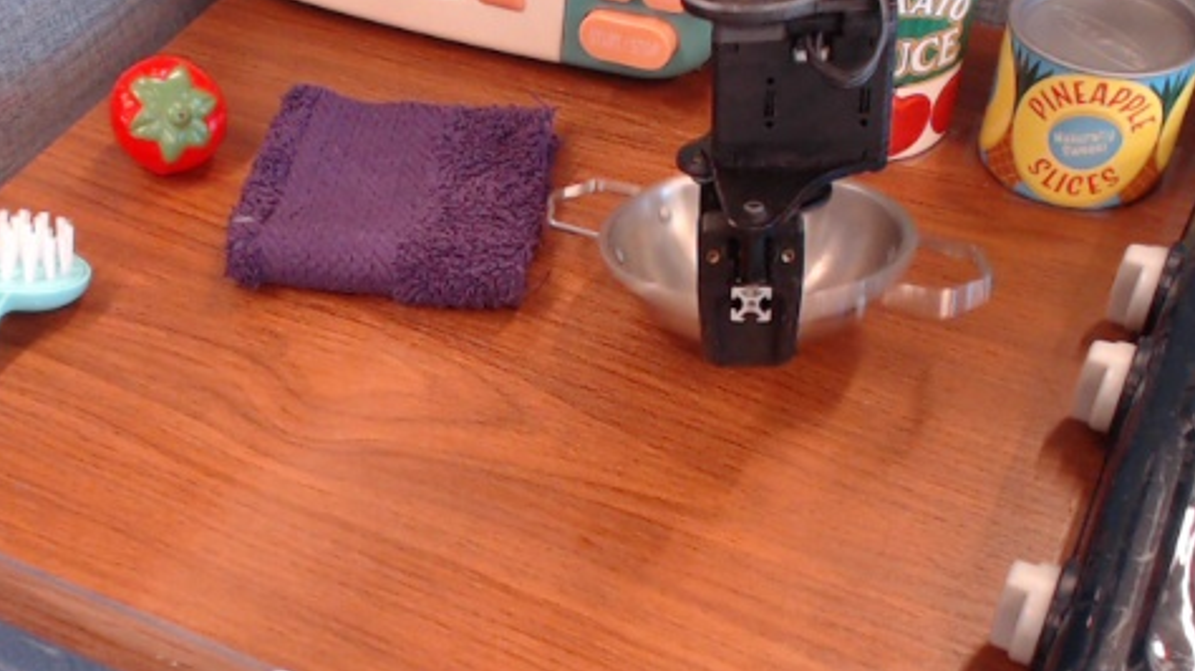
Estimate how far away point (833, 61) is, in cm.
39.8
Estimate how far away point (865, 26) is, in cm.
39.2
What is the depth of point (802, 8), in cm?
39.0
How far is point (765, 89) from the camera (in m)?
0.40
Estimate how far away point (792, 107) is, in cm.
40.6
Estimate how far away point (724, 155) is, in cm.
41.5
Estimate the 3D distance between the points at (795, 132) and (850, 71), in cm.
2.2
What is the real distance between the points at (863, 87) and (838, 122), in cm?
1.1
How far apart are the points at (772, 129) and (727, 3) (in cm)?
3.8
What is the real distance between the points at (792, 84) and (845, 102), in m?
0.01
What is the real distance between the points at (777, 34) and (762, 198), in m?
0.04
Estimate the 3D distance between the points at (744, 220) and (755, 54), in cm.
4.8
